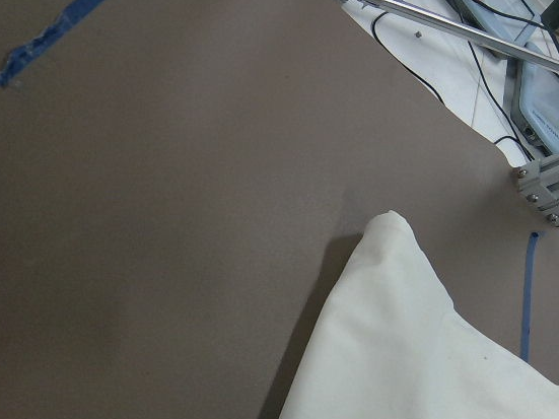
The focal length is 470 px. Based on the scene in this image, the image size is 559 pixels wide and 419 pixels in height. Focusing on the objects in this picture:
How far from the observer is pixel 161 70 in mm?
278

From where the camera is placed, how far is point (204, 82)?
293 millimetres

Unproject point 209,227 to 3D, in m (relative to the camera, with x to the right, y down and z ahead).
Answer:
(-0.038, 0.010, 0.258)

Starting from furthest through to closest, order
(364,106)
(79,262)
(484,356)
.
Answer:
(364,106) → (484,356) → (79,262)

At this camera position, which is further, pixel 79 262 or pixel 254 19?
pixel 254 19

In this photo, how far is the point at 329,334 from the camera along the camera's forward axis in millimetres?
263

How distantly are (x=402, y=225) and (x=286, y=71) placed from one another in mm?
137

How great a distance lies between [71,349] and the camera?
20.0 centimetres

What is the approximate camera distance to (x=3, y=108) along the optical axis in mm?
221

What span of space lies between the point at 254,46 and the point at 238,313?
18.7 centimetres

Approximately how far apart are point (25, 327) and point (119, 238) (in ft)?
0.181

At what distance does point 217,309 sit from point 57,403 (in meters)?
0.083

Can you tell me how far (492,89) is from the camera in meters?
0.746

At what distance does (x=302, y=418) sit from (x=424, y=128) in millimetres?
269

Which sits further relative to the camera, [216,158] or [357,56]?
[357,56]

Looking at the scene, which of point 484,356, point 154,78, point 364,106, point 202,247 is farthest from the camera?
point 364,106

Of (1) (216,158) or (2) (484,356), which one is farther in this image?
(2) (484,356)

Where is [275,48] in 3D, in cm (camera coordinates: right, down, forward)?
(-0.3, -11.6, 34.0)

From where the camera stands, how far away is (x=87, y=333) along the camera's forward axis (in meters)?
0.206

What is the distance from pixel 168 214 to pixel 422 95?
27.9 cm

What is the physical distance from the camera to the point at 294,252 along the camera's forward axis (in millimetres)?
286

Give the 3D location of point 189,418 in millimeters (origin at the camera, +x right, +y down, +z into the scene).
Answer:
(-41, 96, 216)

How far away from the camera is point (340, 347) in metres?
0.265
